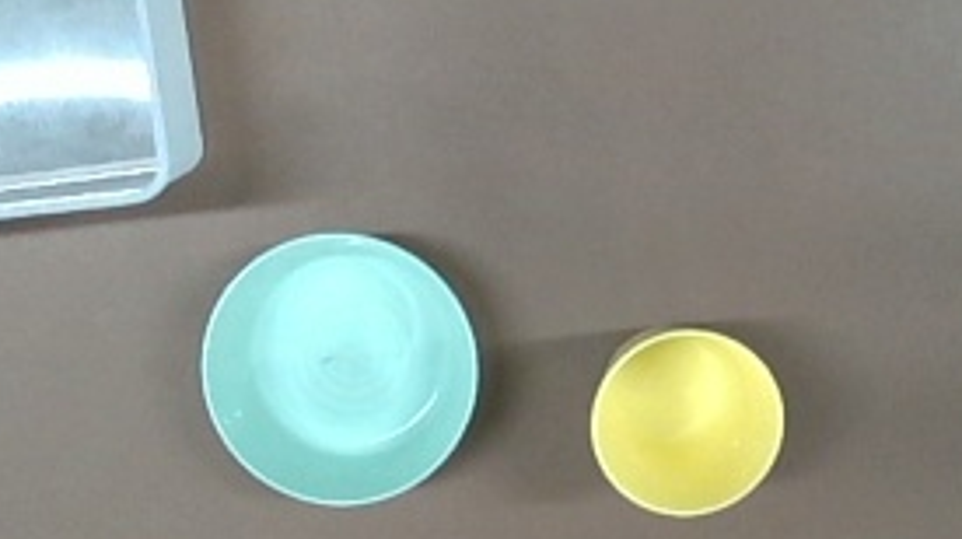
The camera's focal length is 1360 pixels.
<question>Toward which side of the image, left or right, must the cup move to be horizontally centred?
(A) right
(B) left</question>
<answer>B</answer>
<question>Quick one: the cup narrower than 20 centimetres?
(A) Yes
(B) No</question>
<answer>A</answer>
